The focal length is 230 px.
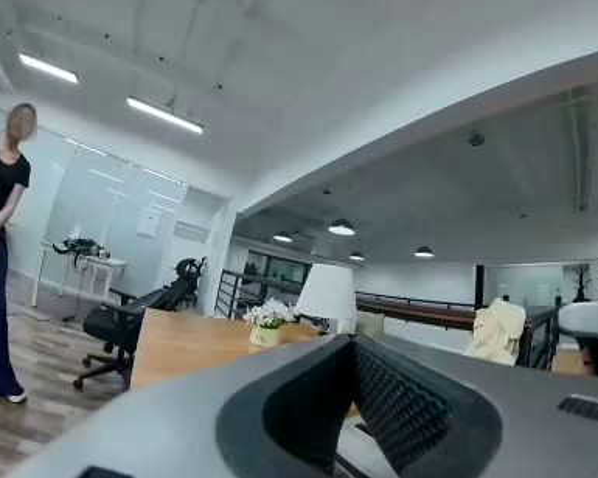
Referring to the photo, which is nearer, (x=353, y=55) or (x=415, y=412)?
(x=415, y=412)

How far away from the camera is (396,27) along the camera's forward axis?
67.04 inches

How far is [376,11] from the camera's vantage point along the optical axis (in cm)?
170.6

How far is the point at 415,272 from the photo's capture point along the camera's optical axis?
573.8 centimetres

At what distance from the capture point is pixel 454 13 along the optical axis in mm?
1107

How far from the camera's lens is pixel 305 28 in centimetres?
215.5

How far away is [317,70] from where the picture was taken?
8.883 feet

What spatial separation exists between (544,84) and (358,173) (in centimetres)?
342.3

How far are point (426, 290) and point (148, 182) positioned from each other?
21.663ft

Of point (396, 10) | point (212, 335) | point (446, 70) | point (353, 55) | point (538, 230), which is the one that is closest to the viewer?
point (212, 335)

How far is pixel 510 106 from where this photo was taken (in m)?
0.863

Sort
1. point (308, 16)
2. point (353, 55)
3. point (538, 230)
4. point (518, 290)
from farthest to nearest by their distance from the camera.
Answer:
1. point (518, 290)
2. point (538, 230)
3. point (353, 55)
4. point (308, 16)

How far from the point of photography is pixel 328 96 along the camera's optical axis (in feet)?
8.344

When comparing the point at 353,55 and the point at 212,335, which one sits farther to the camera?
the point at 353,55

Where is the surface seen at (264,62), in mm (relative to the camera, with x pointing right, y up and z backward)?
(-581, 2383, -2790)

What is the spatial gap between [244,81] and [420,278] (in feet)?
19.328

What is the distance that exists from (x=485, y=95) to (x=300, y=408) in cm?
154.8

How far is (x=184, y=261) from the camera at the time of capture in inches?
74.41

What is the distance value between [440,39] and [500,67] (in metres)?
0.730

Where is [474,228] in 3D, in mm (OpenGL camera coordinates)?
(4102, 183, -4539)

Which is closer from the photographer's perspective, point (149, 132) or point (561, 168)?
point (561, 168)

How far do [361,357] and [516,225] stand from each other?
235.95 inches

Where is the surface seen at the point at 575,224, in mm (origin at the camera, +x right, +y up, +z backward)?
(5568, 179, -2737)
